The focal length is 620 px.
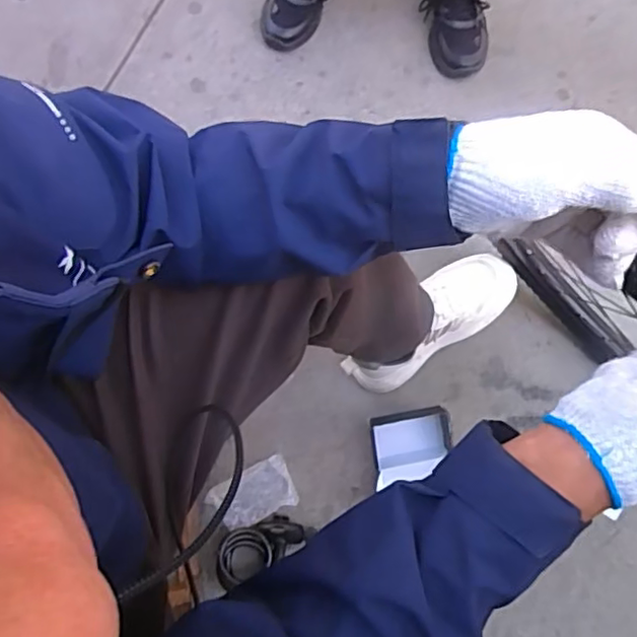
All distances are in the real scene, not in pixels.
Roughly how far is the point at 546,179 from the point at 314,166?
0.141 metres

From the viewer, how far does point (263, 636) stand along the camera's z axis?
14.50 inches

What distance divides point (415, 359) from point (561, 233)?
0.540 m

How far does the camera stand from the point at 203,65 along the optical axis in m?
1.137

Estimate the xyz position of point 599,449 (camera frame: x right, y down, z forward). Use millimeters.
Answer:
(148, 69, 326)

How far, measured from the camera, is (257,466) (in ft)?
3.092

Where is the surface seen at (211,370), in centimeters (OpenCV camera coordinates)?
(-9.1, 4.5, 52.7)

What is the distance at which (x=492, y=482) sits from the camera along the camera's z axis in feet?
1.155

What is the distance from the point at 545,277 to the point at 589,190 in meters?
0.573

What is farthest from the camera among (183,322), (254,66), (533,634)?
(254,66)

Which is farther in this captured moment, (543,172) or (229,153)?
(229,153)

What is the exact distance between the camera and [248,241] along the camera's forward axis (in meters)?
0.420

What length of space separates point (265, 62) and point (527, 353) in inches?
27.82

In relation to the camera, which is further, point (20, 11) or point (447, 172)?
point (20, 11)

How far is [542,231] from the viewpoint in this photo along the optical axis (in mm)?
416

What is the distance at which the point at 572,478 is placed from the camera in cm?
33.6

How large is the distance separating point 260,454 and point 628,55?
0.999m

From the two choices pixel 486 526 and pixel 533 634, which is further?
pixel 533 634

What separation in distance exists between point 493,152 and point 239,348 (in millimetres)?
264

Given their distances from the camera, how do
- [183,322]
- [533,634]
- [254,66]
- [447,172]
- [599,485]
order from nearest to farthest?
[599,485] → [447,172] → [183,322] → [533,634] → [254,66]

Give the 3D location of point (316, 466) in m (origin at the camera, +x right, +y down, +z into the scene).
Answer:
(-0.002, 0.228, 0.954)

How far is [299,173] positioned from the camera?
1.312 ft

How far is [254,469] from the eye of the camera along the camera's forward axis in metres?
0.939
